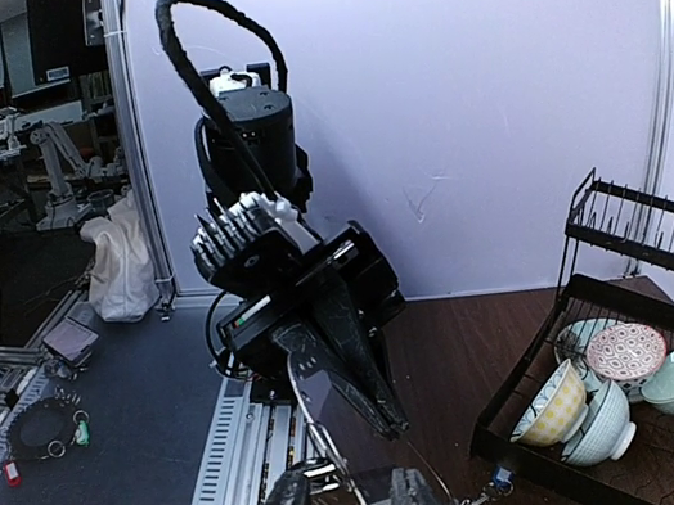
Input: Of the two, pixel (409, 68) and pixel (308, 284), which one is farther back? Tell me briefly.
Output: Pixel (409, 68), by depth.
Input: nearer the camera? pixel (481, 249) or pixel (632, 297)
Tell me briefly.
Output: Pixel (632, 297) is nearer.
Input: Is pixel (666, 375) less than 20 cm out from the lens?
Output: no
